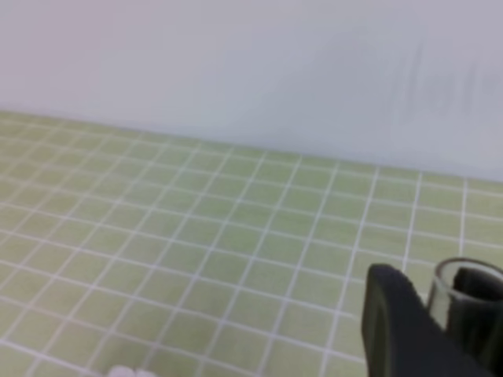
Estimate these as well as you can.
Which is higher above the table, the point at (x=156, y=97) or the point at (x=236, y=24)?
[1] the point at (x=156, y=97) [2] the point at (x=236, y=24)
2
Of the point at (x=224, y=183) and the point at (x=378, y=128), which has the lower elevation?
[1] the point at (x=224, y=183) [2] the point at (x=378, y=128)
1
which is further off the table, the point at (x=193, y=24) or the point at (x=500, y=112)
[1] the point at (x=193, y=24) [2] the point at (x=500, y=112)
1
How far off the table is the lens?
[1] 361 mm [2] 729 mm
1
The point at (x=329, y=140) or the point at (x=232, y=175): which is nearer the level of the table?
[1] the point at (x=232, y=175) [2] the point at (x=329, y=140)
1
